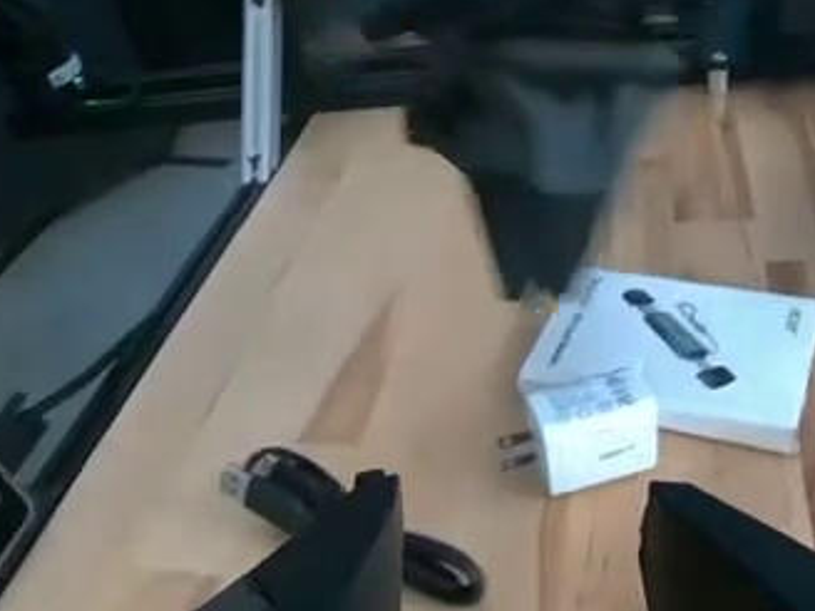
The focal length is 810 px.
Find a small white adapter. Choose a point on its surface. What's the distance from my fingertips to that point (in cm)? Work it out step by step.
Where the fingertips would meet: at (532, 503), depth ≈ 10.9 cm
Small white adapter: at (597, 411), depth ≈ 30.1 cm
Forward = object depth - fingertip depth = 30.1 - 10.9 = 19.2 cm
Right of the fingertips ≈ 4.3 cm
Down from the fingertips ≈ -0.2 cm
Total distance = √(forward² + right² + down²) = √(19.2² + 4.3² + (-0.2)²) = 19.7 cm
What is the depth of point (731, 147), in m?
0.501
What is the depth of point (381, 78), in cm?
64.5
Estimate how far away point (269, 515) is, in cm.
30.9
